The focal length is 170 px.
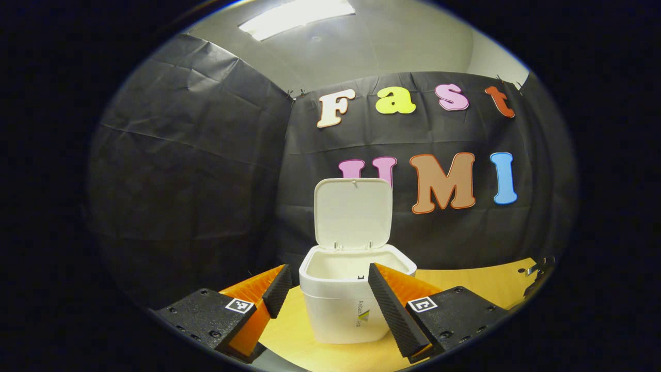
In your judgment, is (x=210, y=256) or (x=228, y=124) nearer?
(x=210, y=256)

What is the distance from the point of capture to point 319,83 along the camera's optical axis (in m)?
1.557

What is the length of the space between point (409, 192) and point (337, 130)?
1.784ft

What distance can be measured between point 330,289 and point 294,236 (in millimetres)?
813

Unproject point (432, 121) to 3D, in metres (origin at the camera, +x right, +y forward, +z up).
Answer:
(0.504, 0.632, 0.371)

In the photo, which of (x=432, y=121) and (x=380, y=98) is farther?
(x=380, y=98)

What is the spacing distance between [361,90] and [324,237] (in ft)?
3.211

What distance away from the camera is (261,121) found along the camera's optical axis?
0.792 meters

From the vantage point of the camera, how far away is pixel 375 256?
35.4 cm

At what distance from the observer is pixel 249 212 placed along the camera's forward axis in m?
0.732

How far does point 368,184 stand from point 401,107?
2.184ft

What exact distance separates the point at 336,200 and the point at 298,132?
2.740 ft

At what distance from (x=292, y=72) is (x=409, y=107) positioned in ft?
5.985

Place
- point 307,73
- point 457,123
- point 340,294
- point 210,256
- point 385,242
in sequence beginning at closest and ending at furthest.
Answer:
point 340,294 < point 385,242 < point 210,256 < point 457,123 < point 307,73

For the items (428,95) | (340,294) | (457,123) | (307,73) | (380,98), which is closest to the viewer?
(340,294)

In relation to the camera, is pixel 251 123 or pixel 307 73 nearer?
pixel 251 123

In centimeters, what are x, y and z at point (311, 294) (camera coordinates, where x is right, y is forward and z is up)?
(-3.1, 20.4, -19.0)

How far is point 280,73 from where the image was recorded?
1.643 meters

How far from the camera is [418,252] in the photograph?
646 mm

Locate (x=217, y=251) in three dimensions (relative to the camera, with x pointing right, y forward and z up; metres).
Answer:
(-0.471, 0.512, -0.301)

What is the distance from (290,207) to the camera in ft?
3.186

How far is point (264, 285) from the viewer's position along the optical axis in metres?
0.095

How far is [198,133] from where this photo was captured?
0.434 m
